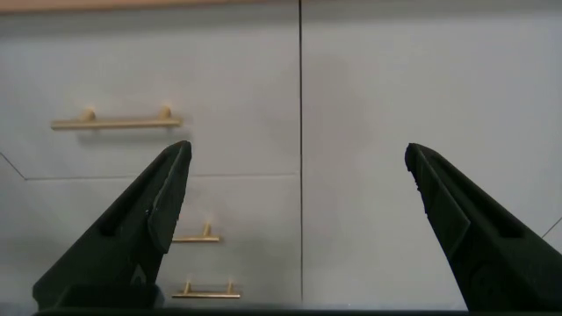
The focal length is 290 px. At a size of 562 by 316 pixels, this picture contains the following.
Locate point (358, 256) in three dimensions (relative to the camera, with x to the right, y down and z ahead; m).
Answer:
(0.160, 0.201, 0.566)

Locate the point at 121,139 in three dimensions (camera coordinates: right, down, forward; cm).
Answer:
(-19.1, -2.1, 34.6)

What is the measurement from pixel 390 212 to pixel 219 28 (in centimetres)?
37.1

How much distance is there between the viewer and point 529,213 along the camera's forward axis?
0.45m

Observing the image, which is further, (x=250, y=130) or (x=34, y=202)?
(x=34, y=202)

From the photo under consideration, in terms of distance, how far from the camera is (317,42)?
25.3cm

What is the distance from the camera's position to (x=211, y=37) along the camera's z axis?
252 millimetres

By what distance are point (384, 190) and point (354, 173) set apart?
0.206ft

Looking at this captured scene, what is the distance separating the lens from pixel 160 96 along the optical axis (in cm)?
29.9

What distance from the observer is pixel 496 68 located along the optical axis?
0.27m

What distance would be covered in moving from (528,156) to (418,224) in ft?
0.61

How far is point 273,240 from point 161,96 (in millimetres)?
332

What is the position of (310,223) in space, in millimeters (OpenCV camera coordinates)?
(54, 113, 479)

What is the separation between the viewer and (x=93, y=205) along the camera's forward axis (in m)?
0.44

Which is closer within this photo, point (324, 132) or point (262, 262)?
point (324, 132)

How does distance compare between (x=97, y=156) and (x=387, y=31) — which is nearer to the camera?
(x=387, y=31)

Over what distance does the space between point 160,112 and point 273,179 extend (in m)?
0.17

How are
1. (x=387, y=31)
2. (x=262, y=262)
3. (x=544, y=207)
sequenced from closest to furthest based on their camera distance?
(x=387, y=31)
(x=544, y=207)
(x=262, y=262)

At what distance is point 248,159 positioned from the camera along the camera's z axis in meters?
0.37

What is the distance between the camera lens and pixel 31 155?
366mm

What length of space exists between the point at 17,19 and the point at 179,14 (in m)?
0.14

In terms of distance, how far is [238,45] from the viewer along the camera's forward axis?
25.6cm

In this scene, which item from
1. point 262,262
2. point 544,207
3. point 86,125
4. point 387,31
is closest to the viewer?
point 387,31
